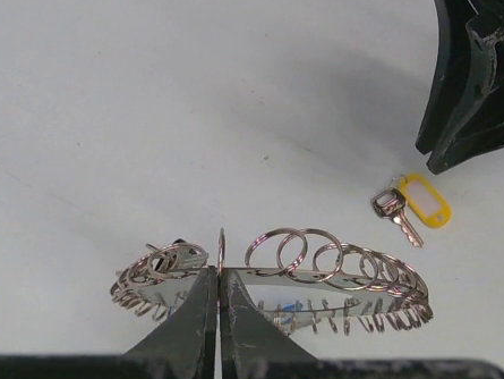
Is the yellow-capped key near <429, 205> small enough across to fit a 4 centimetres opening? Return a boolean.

True

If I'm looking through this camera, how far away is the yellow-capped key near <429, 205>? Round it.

36 centimetres

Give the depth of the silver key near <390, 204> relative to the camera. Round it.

36 centimetres

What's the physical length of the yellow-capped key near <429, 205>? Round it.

5 centimetres

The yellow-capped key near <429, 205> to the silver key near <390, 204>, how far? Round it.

3 centimetres

